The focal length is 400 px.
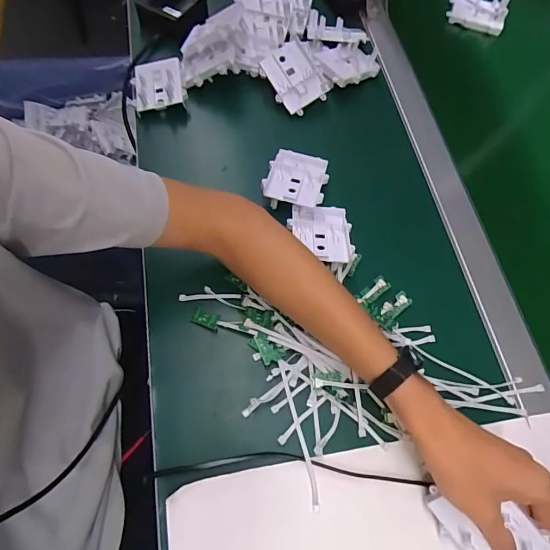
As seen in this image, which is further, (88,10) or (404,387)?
(88,10)

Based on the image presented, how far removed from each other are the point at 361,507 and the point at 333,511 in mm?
26

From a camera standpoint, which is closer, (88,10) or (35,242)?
(35,242)

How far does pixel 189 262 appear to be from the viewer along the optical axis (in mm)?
432

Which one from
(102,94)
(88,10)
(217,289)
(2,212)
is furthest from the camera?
(88,10)

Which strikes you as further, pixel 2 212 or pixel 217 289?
pixel 217 289

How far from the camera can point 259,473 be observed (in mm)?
358

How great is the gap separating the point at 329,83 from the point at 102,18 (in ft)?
3.638

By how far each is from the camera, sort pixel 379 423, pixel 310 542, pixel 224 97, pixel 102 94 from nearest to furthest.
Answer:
pixel 310 542 → pixel 379 423 → pixel 224 97 → pixel 102 94

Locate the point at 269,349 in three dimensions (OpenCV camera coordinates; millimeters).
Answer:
(-6, 73, 397)

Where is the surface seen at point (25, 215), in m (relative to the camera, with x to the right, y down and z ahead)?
(-0.167, -0.040, 0.272)

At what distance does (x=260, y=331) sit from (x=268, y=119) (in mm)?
283

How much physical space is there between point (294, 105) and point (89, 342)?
381 mm

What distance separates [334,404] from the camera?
0.382 m

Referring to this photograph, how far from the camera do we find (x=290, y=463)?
0.362 m

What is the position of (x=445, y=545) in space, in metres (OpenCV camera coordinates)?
(0.146, 0.233, 0.346)

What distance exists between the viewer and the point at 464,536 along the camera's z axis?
0.330 metres

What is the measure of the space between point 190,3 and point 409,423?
1.920 ft

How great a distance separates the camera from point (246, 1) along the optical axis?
0.565 meters

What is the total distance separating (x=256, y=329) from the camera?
39.9 centimetres

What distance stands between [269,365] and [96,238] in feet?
0.636

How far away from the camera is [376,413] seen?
38.2cm

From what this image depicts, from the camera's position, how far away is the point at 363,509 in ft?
1.154
